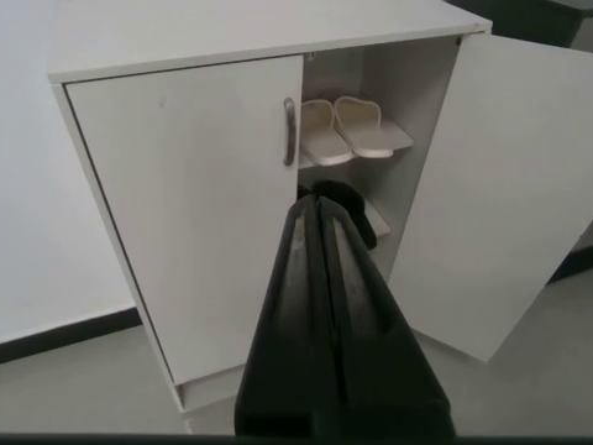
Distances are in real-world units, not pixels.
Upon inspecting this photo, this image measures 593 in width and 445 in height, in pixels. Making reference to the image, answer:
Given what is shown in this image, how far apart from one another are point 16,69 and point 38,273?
1.301ft

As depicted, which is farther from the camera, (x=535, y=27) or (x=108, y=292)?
(x=108, y=292)

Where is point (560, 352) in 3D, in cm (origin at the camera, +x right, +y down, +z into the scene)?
(63.3, 31.4, 98.7)

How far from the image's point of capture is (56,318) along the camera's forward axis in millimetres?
851

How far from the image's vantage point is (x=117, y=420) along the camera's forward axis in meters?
0.799

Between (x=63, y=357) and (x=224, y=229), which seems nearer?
(x=224, y=229)

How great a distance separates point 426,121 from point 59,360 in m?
0.885

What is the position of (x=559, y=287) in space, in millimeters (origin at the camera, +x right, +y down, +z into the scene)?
(707, 175, 1110)

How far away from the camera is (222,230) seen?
0.513 metres

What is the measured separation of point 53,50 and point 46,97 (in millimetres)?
270

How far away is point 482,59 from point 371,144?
17.6cm

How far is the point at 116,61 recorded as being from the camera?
34.2 cm

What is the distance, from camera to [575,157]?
49.8cm

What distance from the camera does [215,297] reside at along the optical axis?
0.592 meters

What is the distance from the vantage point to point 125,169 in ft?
1.322

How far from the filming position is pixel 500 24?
2.067 ft

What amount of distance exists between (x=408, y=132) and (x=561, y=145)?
0.214m

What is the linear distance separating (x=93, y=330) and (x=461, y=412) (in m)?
0.827

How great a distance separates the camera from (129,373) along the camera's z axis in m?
0.864

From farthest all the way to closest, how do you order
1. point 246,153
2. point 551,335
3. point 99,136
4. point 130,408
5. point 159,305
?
point 551,335
point 130,408
point 159,305
point 246,153
point 99,136

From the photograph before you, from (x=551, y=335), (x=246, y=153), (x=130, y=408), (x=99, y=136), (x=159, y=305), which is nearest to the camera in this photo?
(x=99, y=136)

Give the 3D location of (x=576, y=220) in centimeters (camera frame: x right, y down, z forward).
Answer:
(36.5, -0.2, 53.9)
